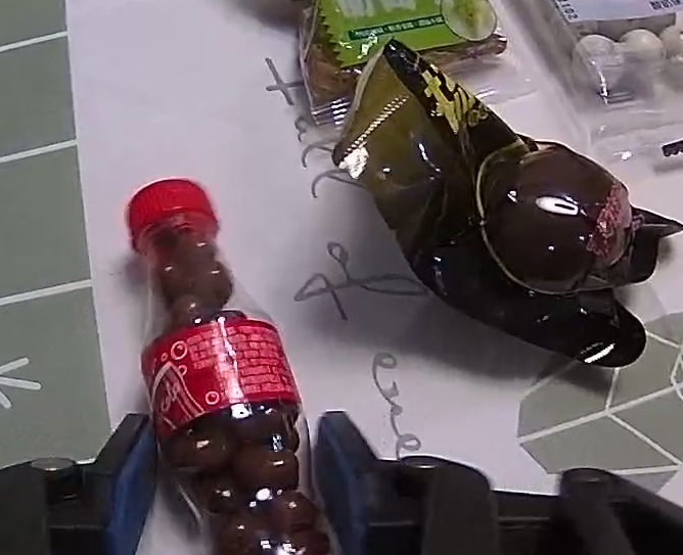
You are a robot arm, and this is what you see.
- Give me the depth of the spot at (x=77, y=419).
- ~16.8 cm.
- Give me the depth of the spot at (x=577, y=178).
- ~17.2 cm.
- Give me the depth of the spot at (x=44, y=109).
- ~21.2 cm.
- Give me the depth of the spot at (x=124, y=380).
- ~17.3 cm.
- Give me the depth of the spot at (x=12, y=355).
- ~17.4 cm.
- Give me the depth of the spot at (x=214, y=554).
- ~14.0 cm.
